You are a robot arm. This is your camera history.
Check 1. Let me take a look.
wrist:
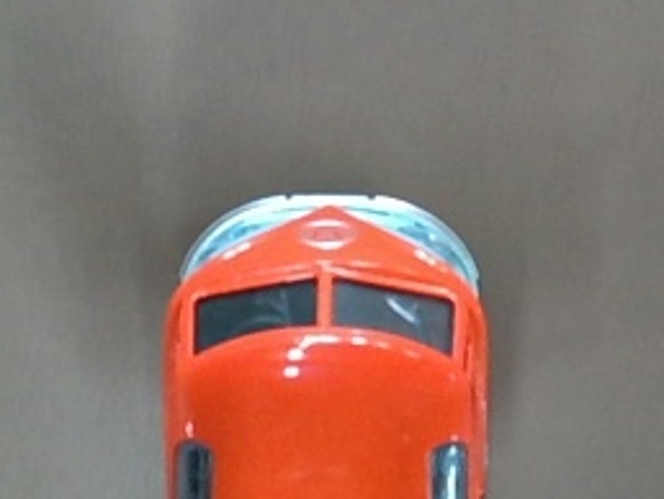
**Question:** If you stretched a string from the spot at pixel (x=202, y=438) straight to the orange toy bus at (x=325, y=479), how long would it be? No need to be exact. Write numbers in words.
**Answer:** two centimetres

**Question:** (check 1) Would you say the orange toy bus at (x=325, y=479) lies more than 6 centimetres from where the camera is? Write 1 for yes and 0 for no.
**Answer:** 1

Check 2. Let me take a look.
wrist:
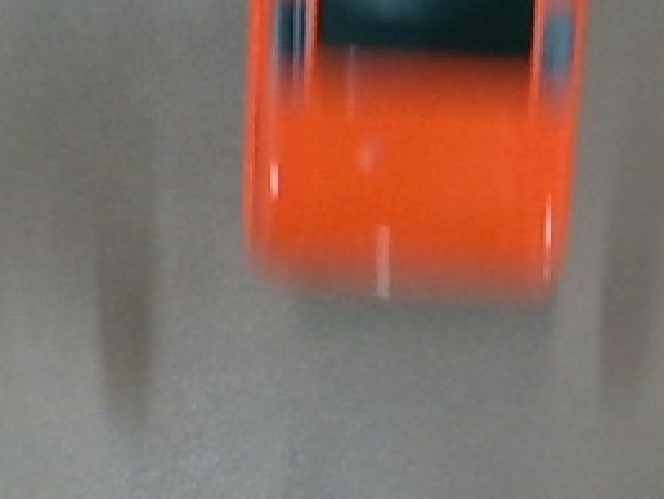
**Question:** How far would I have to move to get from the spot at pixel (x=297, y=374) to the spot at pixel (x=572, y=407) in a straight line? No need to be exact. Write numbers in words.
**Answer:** five centimetres

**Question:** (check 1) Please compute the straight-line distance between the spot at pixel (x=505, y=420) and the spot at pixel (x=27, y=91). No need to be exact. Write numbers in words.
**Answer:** ten centimetres

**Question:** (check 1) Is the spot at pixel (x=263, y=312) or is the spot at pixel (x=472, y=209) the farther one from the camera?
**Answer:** the spot at pixel (x=472, y=209)

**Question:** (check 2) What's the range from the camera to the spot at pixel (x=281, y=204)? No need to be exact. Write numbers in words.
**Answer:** fourteen centimetres

